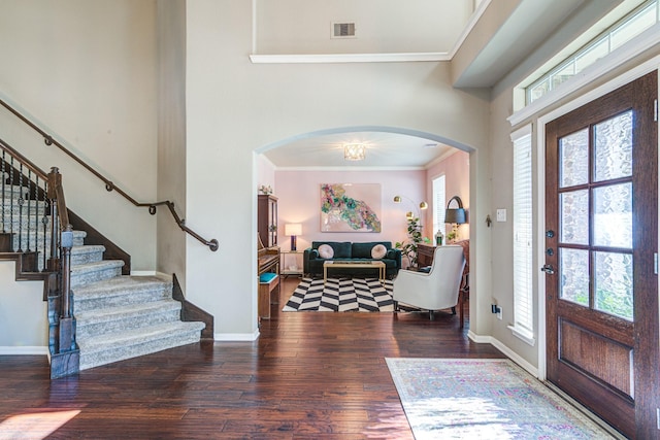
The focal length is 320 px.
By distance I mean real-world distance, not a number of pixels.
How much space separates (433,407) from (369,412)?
0.45 meters

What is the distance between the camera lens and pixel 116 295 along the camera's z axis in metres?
3.28

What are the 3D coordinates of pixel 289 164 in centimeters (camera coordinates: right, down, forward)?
(-100, -137, 796)

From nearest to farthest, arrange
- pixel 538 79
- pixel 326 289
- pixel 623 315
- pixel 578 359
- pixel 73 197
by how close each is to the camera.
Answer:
pixel 623 315
pixel 578 359
pixel 538 79
pixel 73 197
pixel 326 289

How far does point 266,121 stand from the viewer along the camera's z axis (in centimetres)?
347

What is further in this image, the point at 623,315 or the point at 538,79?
the point at 538,79

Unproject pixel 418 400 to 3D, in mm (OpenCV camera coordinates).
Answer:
(622, 1272, 2285)

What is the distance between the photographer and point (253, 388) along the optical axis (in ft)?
8.01

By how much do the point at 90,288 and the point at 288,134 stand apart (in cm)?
257

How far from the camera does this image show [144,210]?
13.8 feet

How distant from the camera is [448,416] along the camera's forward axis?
6.90 feet

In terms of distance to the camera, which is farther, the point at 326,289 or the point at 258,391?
the point at 326,289

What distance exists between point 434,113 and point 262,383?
3047mm

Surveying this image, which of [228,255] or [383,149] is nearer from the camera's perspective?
[228,255]

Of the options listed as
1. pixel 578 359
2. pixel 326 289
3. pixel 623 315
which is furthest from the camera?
pixel 326 289

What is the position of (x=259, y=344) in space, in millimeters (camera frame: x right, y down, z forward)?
(-727, 1284, 3336)

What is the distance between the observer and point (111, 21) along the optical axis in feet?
13.7

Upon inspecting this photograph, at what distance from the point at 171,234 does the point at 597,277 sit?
3976mm

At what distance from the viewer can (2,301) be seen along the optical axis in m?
2.96

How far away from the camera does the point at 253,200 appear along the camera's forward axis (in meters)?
3.49

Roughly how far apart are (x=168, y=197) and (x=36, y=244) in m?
1.34

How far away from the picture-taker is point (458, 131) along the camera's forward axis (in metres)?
3.43

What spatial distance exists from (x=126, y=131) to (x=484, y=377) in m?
4.85
